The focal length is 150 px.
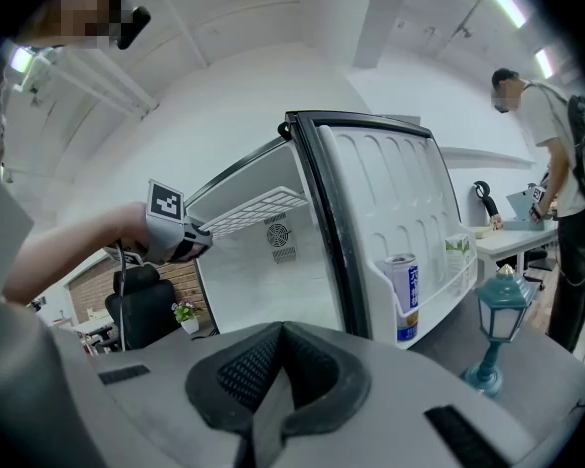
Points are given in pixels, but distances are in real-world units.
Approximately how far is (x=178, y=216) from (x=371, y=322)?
1.050 feet

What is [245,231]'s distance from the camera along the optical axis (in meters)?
0.575

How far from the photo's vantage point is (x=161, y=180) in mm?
911

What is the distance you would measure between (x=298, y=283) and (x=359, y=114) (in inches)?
19.28

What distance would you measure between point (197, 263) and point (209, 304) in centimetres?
13.1

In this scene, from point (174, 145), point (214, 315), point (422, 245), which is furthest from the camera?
point (174, 145)

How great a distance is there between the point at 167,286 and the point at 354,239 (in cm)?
134.8

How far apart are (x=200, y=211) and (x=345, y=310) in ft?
1.538

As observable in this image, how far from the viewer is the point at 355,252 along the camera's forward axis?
205mm

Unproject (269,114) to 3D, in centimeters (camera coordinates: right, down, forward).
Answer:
(-15.1, -83.9, 90.4)

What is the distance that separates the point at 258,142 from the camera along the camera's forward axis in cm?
89.6

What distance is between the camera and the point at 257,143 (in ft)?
2.939

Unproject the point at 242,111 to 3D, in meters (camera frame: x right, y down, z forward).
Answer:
(-0.357, -0.914, 0.921)

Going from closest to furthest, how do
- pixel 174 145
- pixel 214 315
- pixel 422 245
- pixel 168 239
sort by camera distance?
pixel 168 239 → pixel 422 245 → pixel 214 315 → pixel 174 145

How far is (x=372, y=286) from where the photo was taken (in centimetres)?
19.5

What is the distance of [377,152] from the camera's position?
0.805 feet

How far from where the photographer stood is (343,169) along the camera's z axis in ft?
0.687

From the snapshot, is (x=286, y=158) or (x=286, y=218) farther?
(x=286, y=218)

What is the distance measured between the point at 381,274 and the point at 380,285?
1.5 centimetres

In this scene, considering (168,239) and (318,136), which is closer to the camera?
(168,239)

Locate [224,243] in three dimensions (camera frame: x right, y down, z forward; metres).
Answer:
(-0.242, 0.032, 0.506)

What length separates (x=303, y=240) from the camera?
487 mm
